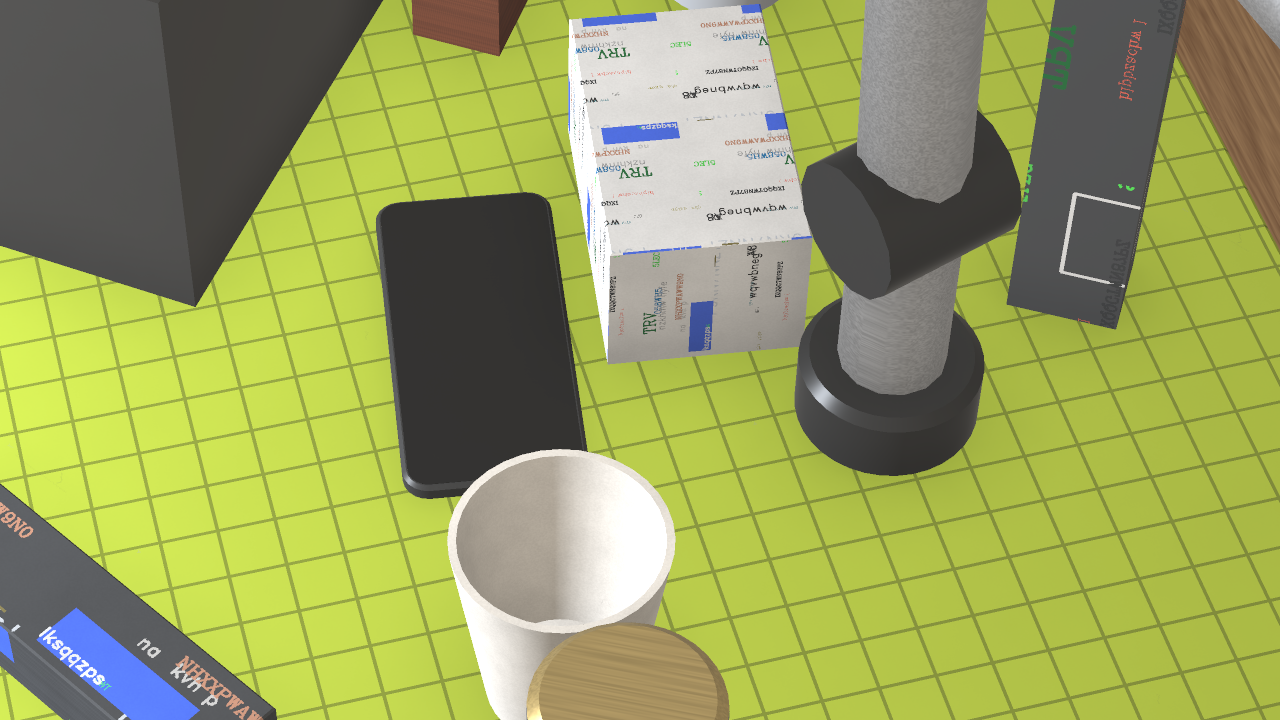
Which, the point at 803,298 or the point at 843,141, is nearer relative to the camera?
the point at 803,298

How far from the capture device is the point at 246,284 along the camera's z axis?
138.0 centimetres

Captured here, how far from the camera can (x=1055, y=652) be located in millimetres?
1275

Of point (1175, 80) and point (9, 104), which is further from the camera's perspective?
point (1175, 80)

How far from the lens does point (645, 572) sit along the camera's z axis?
1.227m

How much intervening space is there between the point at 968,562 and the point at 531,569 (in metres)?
0.171

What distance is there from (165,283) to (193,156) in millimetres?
69

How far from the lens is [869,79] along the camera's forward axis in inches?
46.98

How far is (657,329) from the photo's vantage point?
134.4cm

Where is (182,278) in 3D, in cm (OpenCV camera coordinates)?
(-18.1, -3.2, 136.1)

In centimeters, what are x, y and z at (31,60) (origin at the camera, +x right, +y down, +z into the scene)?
(-22.9, -11.3, 129.2)

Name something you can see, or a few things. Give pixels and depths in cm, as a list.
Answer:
- box (687,184): 132.9 cm

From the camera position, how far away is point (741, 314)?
4.409ft

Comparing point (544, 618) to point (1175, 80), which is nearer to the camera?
point (544, 618)

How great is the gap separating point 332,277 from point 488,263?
63 millimetres

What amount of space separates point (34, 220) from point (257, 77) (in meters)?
0.106

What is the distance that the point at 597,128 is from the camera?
1.347 metres

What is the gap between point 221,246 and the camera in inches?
54.33
